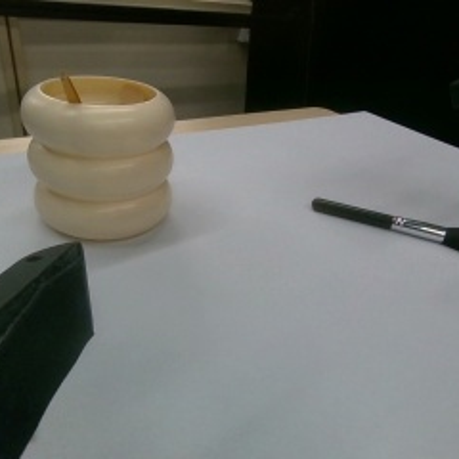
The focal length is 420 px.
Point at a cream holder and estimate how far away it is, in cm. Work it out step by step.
Pixel: (100, 152)
Edges: (27, 158), (171, 158)
Size in pixels = 171 - 27 = 144 px
True size: about 9.6 cm
Depth = focal length * true size / size in pixels = 420 * 9.6 / 144 = 28.0 cm
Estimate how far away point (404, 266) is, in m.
0.327
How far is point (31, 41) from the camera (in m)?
1.321
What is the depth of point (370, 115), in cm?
70.5
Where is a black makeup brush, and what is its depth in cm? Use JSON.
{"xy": [458, 238], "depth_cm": 35.3}
